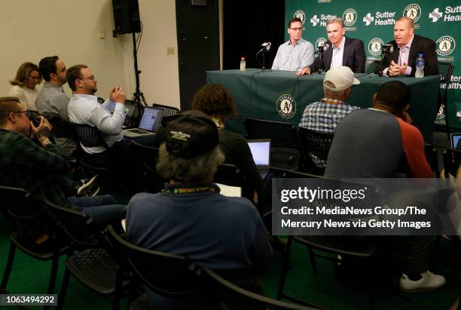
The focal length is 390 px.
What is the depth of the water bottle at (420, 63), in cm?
359.6
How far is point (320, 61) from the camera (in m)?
5.082
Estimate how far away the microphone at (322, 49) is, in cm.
494.1
